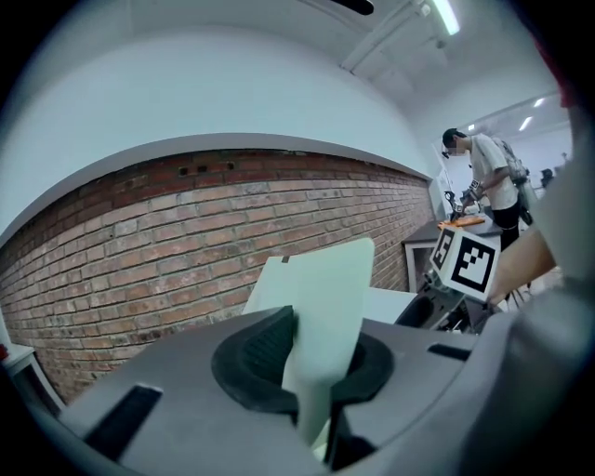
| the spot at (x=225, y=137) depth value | 43 centimeters |
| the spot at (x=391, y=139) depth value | 110 centimeters |
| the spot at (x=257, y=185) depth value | 59 centimeters |
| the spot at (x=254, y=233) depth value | 56 centimeters |
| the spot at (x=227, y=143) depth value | 47 centimeters |
